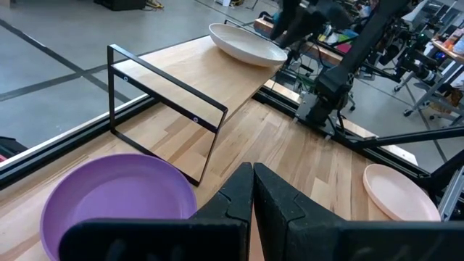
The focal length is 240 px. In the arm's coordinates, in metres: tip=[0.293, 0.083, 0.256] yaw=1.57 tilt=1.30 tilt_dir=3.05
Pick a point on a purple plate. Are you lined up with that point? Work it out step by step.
Purple plate: pixel (127, 185)
Where the gripper would land if lowered vertically: below the picture
Error right in the picture ≈ -0.108 m
Error up in the picture ≈ 0.175 m
Picture right, in the arm's axes = (cos(yaw), sin(yaw)) = (cos(1.57), sin(1.57)) = (0.001, 1.000)
Picture up, in the arm's axes = (-sin(yaw), cos(yaw)) = (-1.000, 0.001)
Move = error right * picture right + error up * picture up = -0.108 * (0.001, 1.000) + 0.175 * (-1.000, 0.001) = (-0.175, -0.108) m
Target = tip + move = (0.293, 0.083) + (-0.175, -0.108) = (0.118, -0.025) m
Length of the move = sqrt((-0.175)^2 + (-0.108)^2) = 0.206 m
Lined up (within 0.02 m)? 0.206 >= 0.02, so no
